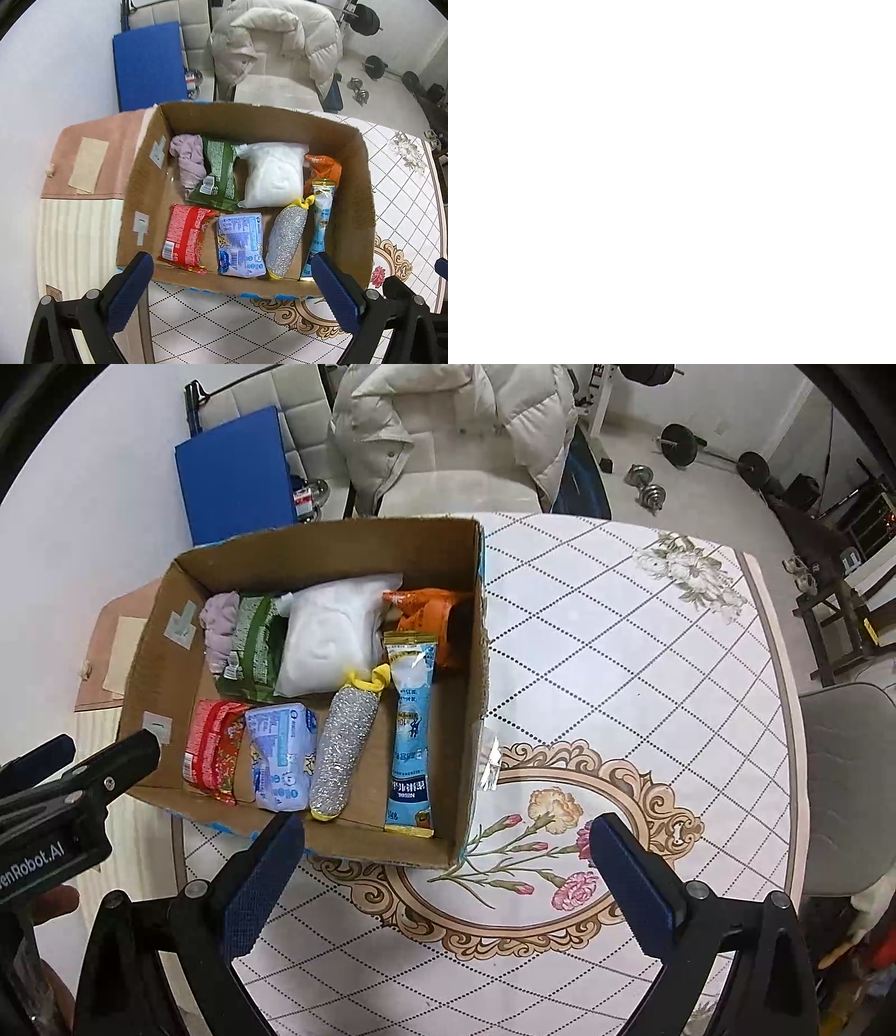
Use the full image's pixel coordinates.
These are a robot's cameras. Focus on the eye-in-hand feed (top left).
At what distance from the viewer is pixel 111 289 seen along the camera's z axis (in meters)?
0.071

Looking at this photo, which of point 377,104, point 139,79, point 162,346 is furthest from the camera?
point 377,104

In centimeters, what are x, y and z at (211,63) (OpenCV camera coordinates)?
(-7.5, -63.8, 89.0)

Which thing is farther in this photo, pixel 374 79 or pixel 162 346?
pixel 374 79

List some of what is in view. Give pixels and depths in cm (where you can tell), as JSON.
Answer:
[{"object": "pink cloth", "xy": [189, 159], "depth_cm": 35.4}, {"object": "white puffy jacket", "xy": [322, 40]}, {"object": "orange packet", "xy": [323, 168], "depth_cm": 30.7}, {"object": "open cardboard box", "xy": [361, 203], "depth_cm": 24.6}, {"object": "blue mat", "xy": [148, 64], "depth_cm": 71.5}, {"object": "white bag", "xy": [274, 175], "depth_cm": 32.4}]

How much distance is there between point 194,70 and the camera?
0.923 m

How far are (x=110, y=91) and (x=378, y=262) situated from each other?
1.124 metres

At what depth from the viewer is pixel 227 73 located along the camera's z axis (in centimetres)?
86.7

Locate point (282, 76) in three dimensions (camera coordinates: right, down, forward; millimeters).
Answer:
(296, -561, 871)

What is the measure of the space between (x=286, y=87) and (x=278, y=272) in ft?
2.856

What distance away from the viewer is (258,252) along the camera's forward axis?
30.4 cm

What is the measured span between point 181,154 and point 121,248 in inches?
7.85

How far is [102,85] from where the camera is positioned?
0.626m

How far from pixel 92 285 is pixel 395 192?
2.655ft

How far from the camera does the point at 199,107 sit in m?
0.326

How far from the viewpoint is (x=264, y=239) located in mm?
334

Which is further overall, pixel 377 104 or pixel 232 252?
pixel 377 104

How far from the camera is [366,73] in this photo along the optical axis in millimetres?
1543
